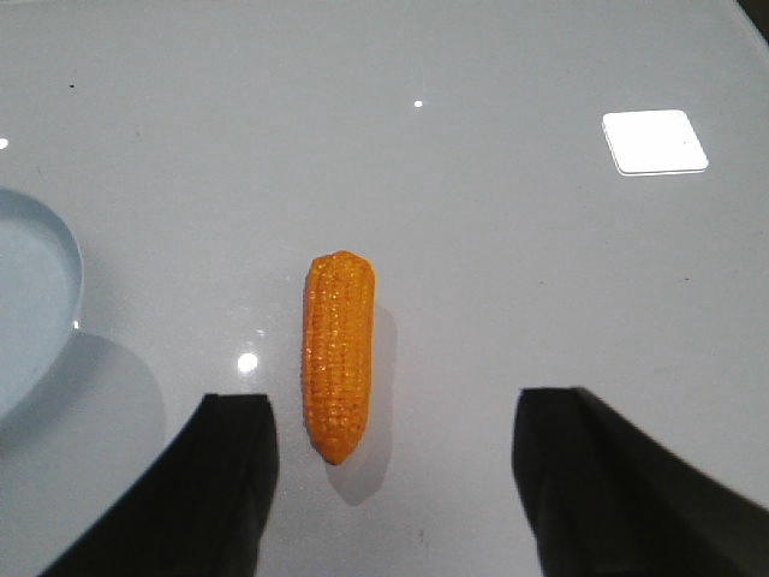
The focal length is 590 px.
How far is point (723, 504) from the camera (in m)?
0.076
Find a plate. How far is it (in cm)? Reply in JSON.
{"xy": [41, 259], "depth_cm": 44.8}
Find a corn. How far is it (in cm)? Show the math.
Pixel: (340, 277)
Edge pixels: (333, 463), (340, 252)
Apparent span = √((340 - 333)² + (463 - 252)²) = 211 px
Actual span ≈ 13.2 cm
Depth = focal length × actual span / apparent span = 590 × 13.2 / 211 = 36.9 cm
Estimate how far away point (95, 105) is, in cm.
55.8
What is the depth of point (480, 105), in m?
0.533
